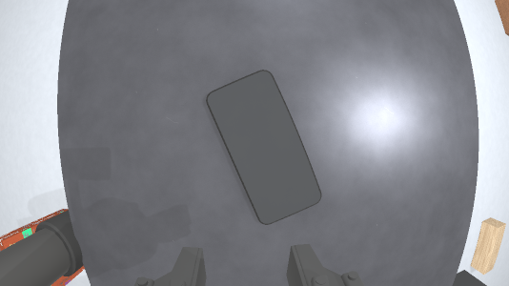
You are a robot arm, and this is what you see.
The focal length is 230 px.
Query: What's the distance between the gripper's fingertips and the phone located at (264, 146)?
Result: The fingertips are 0.132 metres from the phone located at (264, 146).
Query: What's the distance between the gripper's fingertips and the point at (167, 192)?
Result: The fingertips are 0.155 metres from the point at (167, 192).
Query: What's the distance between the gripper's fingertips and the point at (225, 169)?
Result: The fingertips are 0.133 metres from the point at (225, 169).
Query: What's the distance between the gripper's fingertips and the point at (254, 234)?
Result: The fingertips are 0.135 metres from the point at (254, 234).
